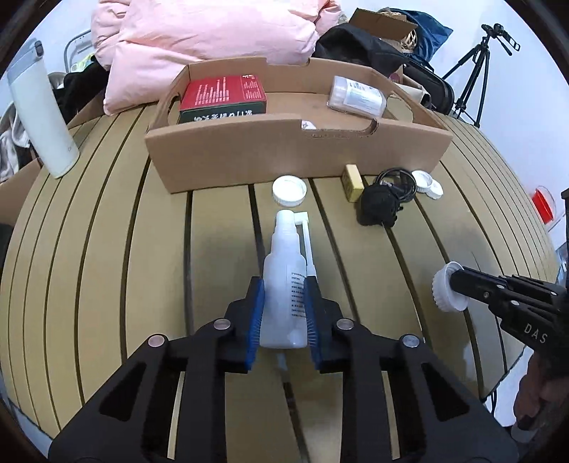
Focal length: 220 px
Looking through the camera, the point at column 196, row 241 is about 16 centimeters away.
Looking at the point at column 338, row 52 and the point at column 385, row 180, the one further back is the point at column 338, row 52.
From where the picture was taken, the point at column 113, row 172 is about 20 centimeters away.
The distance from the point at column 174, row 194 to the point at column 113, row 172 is 11 centimeters.
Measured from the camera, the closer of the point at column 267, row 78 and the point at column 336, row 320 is the point at column 336, row 320.
